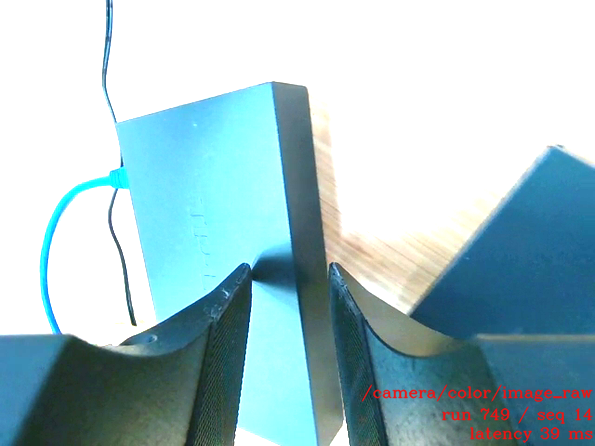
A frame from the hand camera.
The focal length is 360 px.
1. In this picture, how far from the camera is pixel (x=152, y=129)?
around 16.3 centimetres
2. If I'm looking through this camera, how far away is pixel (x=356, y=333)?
around 8.7 centimetres
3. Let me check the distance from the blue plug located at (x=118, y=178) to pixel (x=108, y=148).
around 3.7 centimetres
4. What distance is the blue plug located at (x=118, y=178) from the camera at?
around 20.9 centimetres
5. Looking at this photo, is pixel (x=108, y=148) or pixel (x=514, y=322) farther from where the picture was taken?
pixel (x=108, y=148)
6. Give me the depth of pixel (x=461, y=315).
around 11.0 centimetres
